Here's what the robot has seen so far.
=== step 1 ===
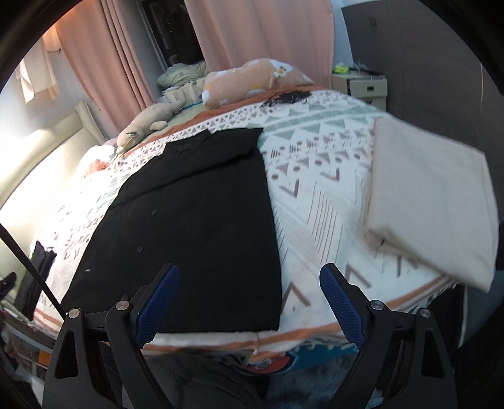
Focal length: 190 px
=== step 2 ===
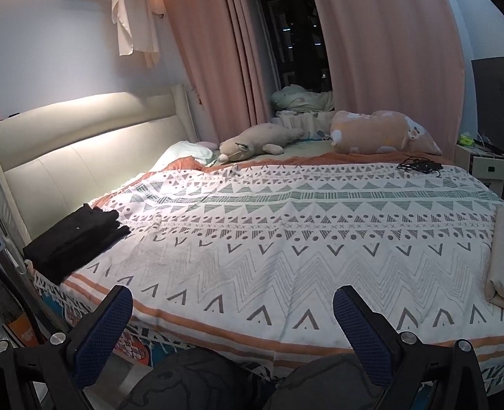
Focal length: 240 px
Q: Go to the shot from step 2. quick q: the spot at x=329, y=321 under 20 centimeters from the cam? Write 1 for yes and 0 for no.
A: 0
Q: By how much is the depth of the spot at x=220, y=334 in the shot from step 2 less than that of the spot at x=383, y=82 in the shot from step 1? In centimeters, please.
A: 61.0
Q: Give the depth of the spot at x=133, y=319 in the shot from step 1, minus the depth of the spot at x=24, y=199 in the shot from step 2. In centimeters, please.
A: -69.3
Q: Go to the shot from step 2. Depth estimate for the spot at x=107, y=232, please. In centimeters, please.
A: 75.5
